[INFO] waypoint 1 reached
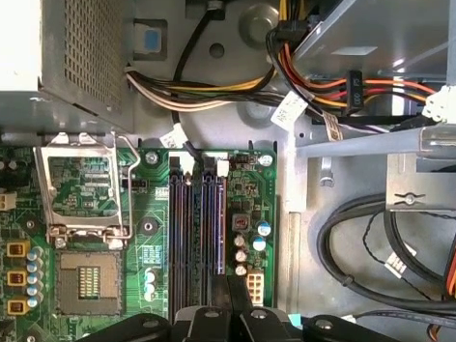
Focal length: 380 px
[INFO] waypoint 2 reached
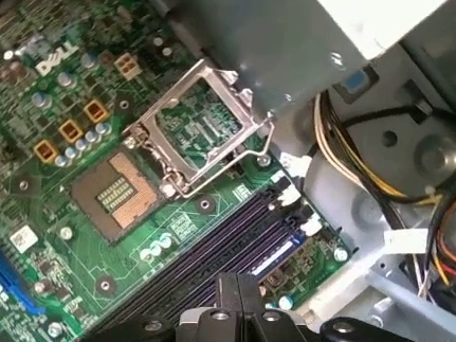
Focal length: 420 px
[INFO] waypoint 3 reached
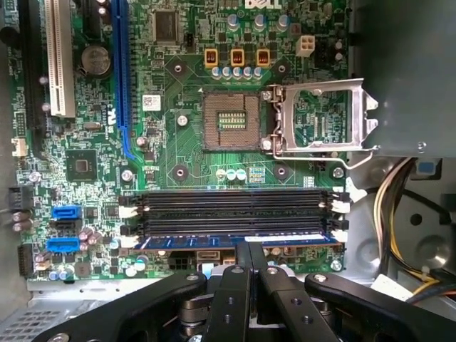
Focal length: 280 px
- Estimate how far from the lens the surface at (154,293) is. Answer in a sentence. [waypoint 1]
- It's roughly 24.0 centimetres from the lens.
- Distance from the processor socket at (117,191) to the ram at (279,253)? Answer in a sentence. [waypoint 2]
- It comes to 9.8 centimetres.
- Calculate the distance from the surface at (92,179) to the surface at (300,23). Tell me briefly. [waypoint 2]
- Close to 15.7 centimetres.
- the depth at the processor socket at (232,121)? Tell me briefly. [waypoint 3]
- About 20.5 centimetres.
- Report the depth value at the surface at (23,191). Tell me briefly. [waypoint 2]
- Somewhere near 23.6 centimetres.
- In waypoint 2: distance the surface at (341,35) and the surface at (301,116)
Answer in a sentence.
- It comes to 15.1 centimetres.
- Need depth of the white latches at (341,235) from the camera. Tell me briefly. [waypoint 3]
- Around 19.6 centimetres.
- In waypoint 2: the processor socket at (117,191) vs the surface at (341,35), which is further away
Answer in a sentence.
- That would be the processor socket at (117,191).
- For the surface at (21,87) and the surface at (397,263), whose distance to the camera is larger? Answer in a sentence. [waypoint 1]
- The more distant is the surface at (397,263).
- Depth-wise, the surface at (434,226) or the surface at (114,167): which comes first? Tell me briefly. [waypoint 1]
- The surface at (114,167).
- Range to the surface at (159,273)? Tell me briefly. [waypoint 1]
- 24.0 centimetres or so.
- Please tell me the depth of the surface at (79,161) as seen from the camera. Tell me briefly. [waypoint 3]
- Around 20.3 centimetres.
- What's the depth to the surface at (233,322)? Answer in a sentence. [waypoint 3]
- It's roughly 7.7 centimetres from the lens.
